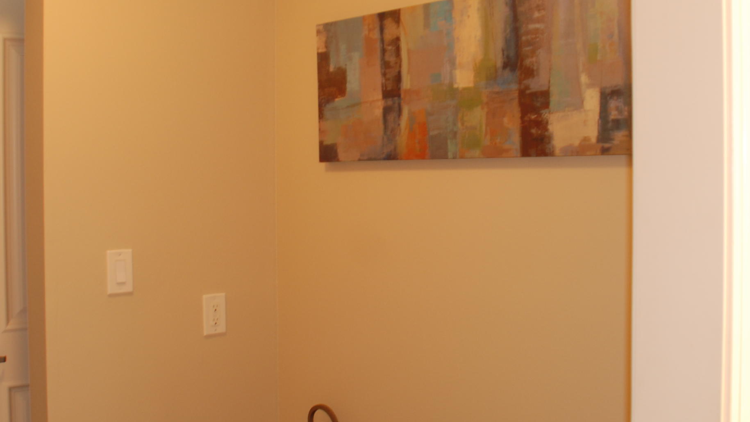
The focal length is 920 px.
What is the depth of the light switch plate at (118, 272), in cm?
255.3
